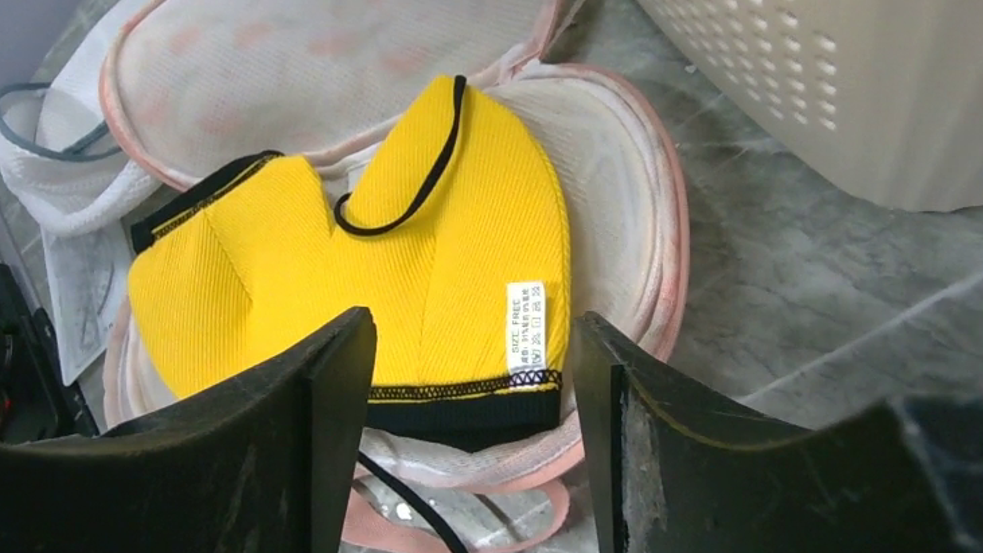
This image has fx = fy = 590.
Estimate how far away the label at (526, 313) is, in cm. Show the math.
Physical span: about 3.0 cm
Endpoints: (526, 281), (526, 372)
Span in pixels = 372 - 281 = 91 px
Distance from the camera = focal length * physical span / span in pixels = 590 * 3.0 / 91 = 19.5 cm
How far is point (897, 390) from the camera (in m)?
0.184
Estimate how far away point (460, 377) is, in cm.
20.9
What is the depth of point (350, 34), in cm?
33.8
